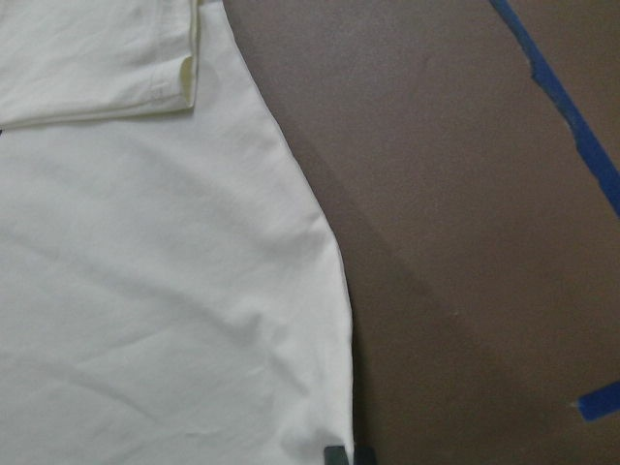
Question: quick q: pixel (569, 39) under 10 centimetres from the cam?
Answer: no

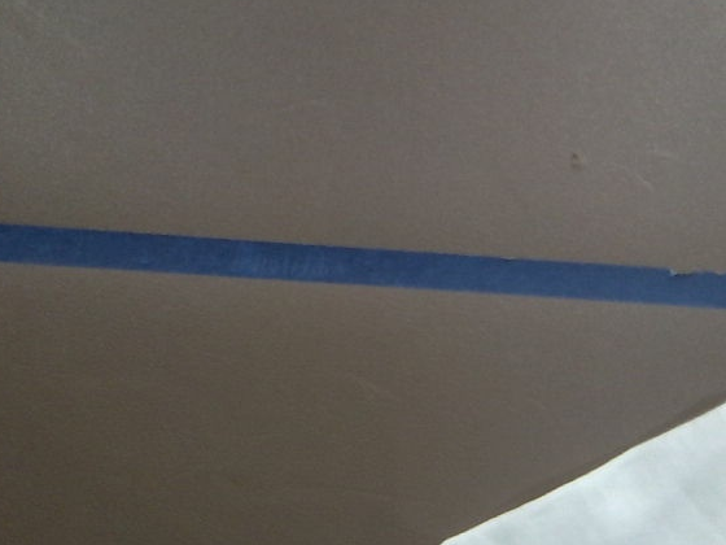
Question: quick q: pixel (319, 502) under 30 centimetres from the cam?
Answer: yes

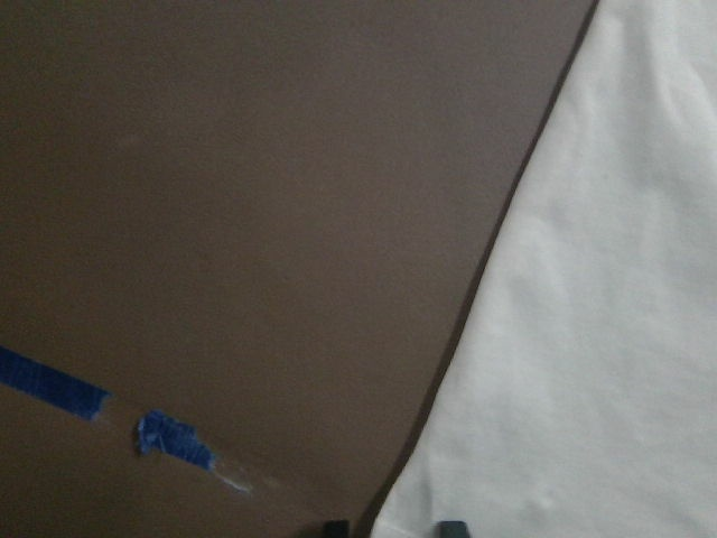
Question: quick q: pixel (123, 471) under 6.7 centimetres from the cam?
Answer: no

